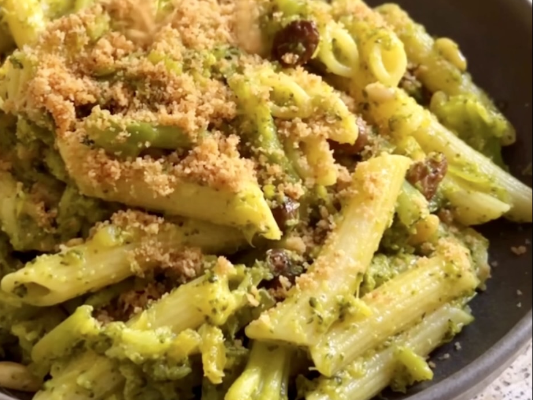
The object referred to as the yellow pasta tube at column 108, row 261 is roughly 5.1 cm long.
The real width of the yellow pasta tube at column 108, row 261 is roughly 1.2 cm.
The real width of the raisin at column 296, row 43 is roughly 0.9 cm.
